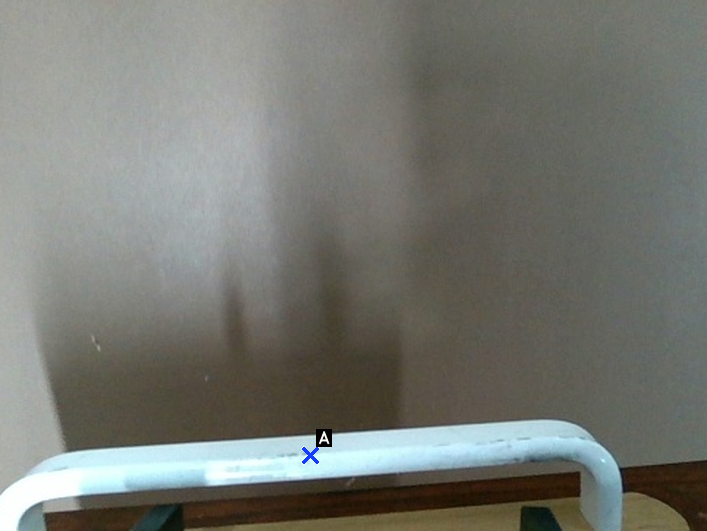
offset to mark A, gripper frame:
left: 1.0 centimetres, up: 2.3 centimetres and back: 0.9 centimetres
